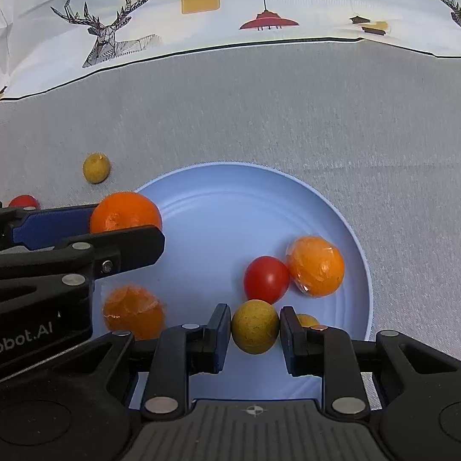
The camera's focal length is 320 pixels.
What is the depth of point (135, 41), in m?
0.387
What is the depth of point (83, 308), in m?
0.082
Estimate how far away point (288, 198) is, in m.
0.236
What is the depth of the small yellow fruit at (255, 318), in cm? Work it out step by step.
Physical size: about 2.4 cm
Edges: (255, 299), (255, 354)
Size in pixels = 354 - 299 = 55 px
Depth = focal length * physical size / size in pixels = 320 * 2.4 / 55 = 14.0 cm
